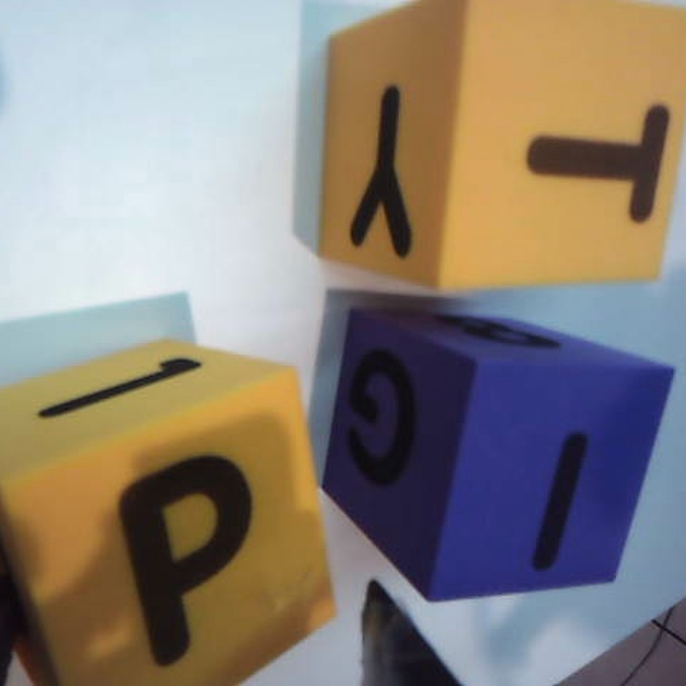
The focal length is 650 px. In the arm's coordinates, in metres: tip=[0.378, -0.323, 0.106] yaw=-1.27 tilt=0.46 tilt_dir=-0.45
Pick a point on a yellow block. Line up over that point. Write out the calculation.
Yellow block: at (139, 479)
Spot straight below the gripper: (178, 582)
Error right in the image ≈ -0.006 m
Error up in the image ≈ 0.017 m
Image right, in the arm's axes = (cos(yaw), sin(yaw)) = (cos(-1.27), sin(-1.27)) = (0.296, -0.955)
Image up, in the arm's axes = (-sin(yaw), cos(yaw)) = (0.955, 0.296)
Move = error right × image right + error up × image up = -0.006 × (0.296, -0.955) + 0.017 × (0.955, 0.296) = (0.014, 0.011) m
New position = tip + move = (0.378, -0.323) + (0.014, 0.011) = (0.392, -0.312) m
Distance to move = √(0.014² + 0.011²) = 0.018 m
Lined up already (within 0.02 m)? 0.018 < 0.02, so yes
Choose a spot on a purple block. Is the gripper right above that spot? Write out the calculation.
Purple block: at (493, 439)
Spot straight below the gripper: (178, 582)
Error right in the image ≈ 0.063 m
Error up in the image ≈ 0.016 m
Image right, in the arm's axes = (cos(yaw), sin(yaw)) = (cos(-1.27), sin(-1.27)) = (0.296, -0.955)
Image up, in the arm's axes = (-sin(yaw), cos(yaw)) = (0.955, 0.296)
Move = error right × image right + error up × image up = 0.063 × (0.296, -0.955) + 0.016 × (0.955, 0.296) = (0.034, -0.055) m
New position = tip + move = (0.378, -0.323) + (0.034, -0.055) = (0.412, -0.378) m
Distance to move = √(0.034² + (-0.055)²) = 0.065 m
Lined up (within 0.02 m)? 0.065 ≥ 0.02, so no
